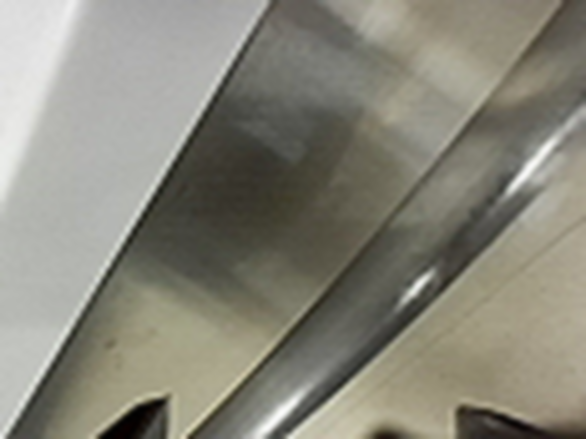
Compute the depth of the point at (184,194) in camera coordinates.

From the lens, the point at (184,194) is about 13 centimetres away.

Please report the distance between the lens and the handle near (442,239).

From the lens, the handle near (442,239) is about 16 centimetres away.

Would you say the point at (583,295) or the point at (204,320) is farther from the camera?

Ranking the point at (583,295) and the point at (204,320) by depth, the farther comes out as the point at (583,295).

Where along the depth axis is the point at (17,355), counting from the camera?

Measured from the camera, the point at (17,355) is 12 centimetres away.

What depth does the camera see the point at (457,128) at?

In this image, the depth of the point at (457,128) is roughly 15 centimetres.

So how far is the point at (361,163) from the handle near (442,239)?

The 3D distance between the point at (361,163) and the handle near (442,239) comes to 4 centimetres.

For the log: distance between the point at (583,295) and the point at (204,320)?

The real-world distance between the point at (583,295) and the point at (204,320) is approximately 76 centimetres.

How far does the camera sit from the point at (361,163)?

From the lens, the point at (361,163) is about 15 centimetres away.

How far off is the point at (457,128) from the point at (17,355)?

The estimated distance from the point at (457,128) to the point at (17,355) is 15 centimetres.

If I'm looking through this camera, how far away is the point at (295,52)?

The distance from the camera to the point at (295,52) comes out to 11 centimetres.

